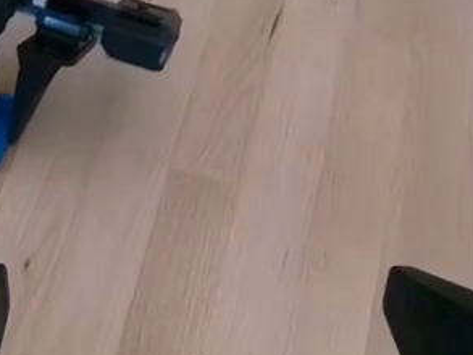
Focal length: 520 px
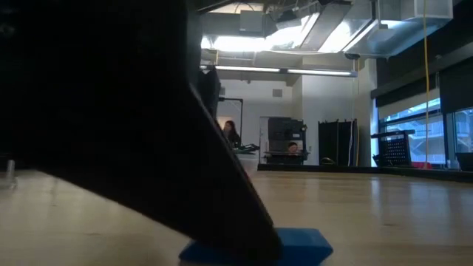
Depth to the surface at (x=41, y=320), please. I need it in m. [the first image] 0.282 m
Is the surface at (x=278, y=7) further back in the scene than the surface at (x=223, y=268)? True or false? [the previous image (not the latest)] true
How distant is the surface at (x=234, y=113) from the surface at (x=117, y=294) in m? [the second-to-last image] 0.141 m
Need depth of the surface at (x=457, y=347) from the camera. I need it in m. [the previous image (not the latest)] 0.091 m
